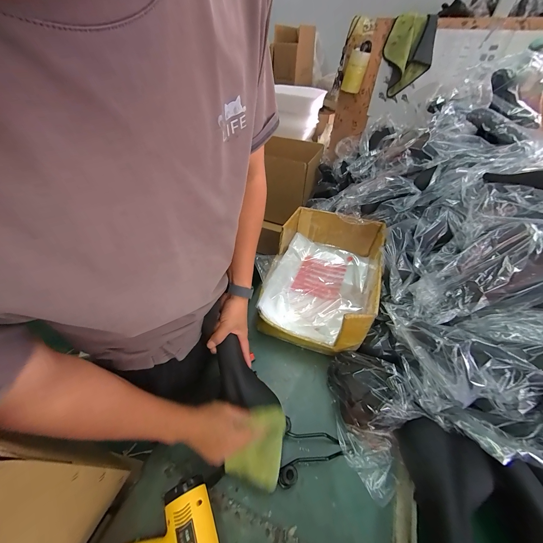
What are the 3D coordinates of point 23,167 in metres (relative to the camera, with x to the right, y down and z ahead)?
(-0.139, -0.058, 0.131)

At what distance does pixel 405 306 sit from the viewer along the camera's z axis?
22.34 inches

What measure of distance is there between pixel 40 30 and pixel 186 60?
0.10m

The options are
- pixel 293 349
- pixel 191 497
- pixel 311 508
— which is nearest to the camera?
pixel 191 497

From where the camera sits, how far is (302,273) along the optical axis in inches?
32.98

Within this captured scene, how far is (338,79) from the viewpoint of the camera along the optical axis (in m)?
1.07

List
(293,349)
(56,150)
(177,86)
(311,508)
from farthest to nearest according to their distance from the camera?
(293,349)
(311,508)
(177,86)
(56,150)

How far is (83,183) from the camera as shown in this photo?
15.7 cm

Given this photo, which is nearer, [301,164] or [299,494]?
[299,494]

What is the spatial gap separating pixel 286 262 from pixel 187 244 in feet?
1.86

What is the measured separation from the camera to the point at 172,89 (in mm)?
183

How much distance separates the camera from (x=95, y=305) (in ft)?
0.68

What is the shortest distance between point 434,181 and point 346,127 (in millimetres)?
693

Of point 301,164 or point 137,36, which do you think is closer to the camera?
point 137,36

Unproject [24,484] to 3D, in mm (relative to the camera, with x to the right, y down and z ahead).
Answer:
(-302, 260, 284)

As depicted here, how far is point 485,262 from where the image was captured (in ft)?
1.61

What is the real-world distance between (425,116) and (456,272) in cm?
78.9

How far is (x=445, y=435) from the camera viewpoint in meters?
0.49

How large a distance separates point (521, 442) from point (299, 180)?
3.385 ft

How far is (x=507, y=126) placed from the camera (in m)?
0.56

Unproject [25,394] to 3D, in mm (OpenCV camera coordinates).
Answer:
(-258, 128, 244)

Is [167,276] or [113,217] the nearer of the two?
[113,217]

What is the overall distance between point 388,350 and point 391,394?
10.7 centimetres
